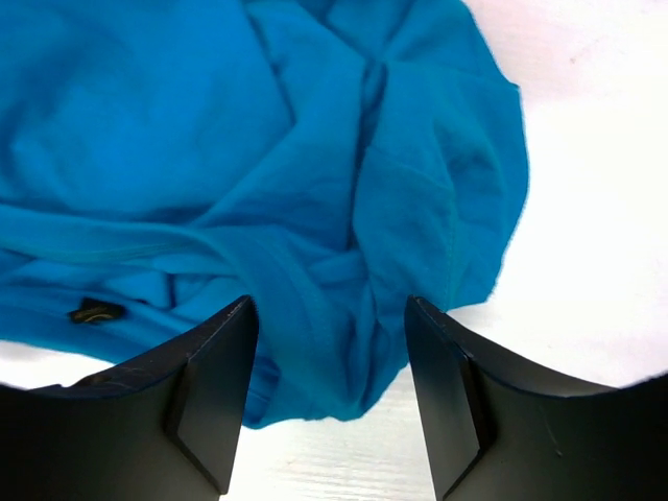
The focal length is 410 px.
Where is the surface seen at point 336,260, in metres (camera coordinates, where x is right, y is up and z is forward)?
(0.002, -0.004, 0.145)

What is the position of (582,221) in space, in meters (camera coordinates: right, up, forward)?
(0.140, 0.015, 0.226)

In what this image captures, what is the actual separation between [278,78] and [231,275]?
0.262 ft

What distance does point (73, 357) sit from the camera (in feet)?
0.686

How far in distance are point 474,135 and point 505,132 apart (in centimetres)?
2.9

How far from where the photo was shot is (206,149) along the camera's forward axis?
0.506 ft

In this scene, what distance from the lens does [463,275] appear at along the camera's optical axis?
155 mm

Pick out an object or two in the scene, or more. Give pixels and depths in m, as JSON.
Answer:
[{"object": "t-shirt", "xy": [210, 137], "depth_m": 0.155}]

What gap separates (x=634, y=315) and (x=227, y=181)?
23.3 cm

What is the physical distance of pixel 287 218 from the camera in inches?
6.01

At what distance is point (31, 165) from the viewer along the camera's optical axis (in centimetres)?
14.8

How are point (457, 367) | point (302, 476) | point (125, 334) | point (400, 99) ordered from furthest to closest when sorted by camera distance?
point (302, 476), point (125, 334), point (400, 99), point (457, 367)

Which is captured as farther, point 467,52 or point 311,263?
point 467,52

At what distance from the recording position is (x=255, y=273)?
130 mm

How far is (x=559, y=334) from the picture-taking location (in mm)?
228

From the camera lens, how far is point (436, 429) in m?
0.104

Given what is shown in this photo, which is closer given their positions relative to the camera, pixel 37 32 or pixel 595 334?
pixel 37 32

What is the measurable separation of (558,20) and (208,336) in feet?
0.793
